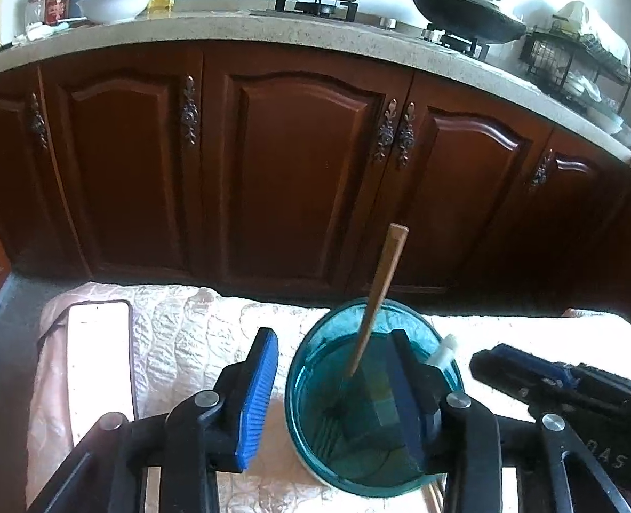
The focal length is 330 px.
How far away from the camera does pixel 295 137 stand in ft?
2.000

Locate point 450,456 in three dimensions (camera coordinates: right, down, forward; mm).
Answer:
(32, 48, 64)

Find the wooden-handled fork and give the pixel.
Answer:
[377, 302]

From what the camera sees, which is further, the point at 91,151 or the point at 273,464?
the point at 91,151

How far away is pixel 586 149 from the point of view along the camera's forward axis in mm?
607

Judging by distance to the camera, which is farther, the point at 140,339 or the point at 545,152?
the point at 545,152

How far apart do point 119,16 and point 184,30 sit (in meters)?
0.198

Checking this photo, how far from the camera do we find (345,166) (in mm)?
660

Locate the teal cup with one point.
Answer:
(372, 398)

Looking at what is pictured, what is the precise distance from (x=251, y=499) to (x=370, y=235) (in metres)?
0.653

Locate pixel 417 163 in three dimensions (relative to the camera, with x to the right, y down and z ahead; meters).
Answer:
(0.215, -0.198, 0.654)

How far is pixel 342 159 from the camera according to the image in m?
0.647

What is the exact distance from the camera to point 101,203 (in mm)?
673

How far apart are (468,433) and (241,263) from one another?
80.1 centimetres

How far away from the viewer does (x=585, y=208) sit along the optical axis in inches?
29.06

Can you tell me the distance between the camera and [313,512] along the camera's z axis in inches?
8.15

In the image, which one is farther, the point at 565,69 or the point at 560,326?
the point at 565,69

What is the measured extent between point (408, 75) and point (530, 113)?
30.1 centimetres

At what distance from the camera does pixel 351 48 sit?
477 mm
